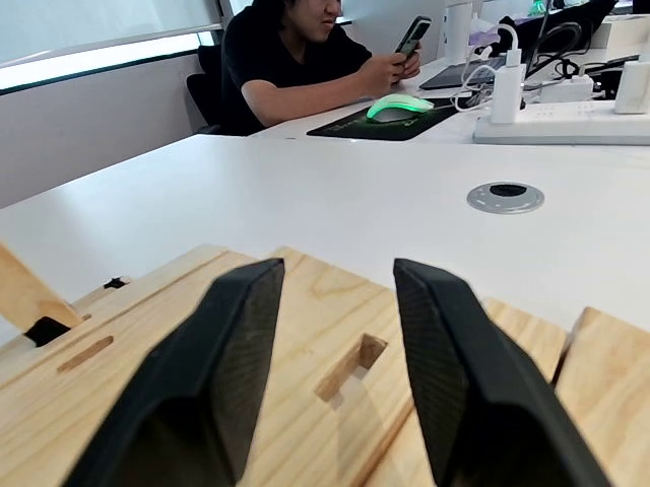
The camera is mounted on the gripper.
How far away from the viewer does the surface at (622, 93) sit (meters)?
0.317 m
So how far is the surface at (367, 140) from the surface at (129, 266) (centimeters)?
38.5 cm
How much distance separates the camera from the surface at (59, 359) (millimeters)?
171 mm
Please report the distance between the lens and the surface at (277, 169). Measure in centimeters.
45.4 cm
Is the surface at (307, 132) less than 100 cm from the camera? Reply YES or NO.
YES
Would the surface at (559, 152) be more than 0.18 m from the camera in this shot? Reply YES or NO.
YES
